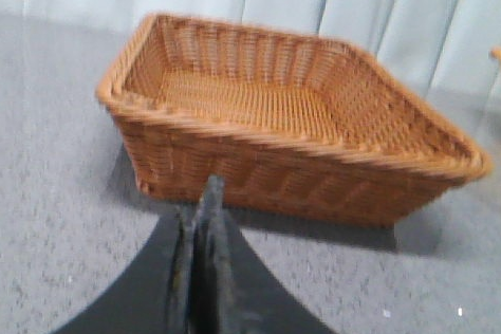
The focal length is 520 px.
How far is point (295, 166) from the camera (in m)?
0.295
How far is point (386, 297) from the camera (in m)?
0.276
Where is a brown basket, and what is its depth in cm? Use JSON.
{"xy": [189, 119], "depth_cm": 28.1}
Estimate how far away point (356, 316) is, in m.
0.257
